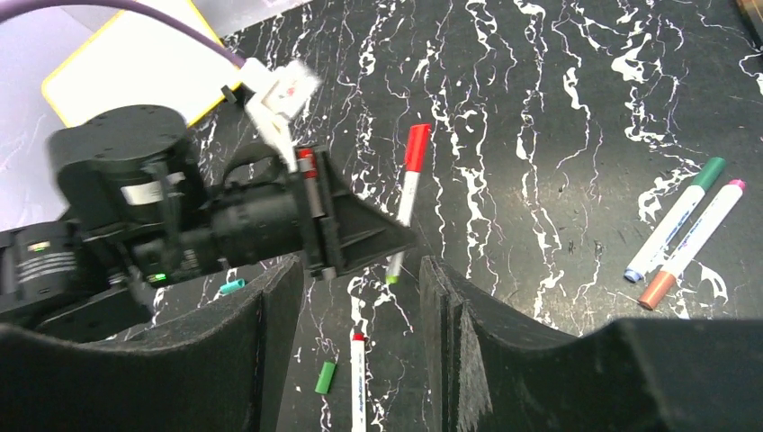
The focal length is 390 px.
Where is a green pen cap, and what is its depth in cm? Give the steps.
Position in the image: (713, 166)
Edges: (699, 186), (720, 158)
Span in the image = sqrt((720 - 699)^2 + (186 - 158)^2) = 35 px
Physical span ≈ 2.8 cm
Distance from the camera = focal length * physical span / span in the image = 390 * 2.8 / 35 = 31.2 cm
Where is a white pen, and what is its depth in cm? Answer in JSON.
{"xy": [396, 263], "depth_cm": 35.9}
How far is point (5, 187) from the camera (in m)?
0.63
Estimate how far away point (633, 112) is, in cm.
36.5
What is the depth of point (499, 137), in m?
0.42
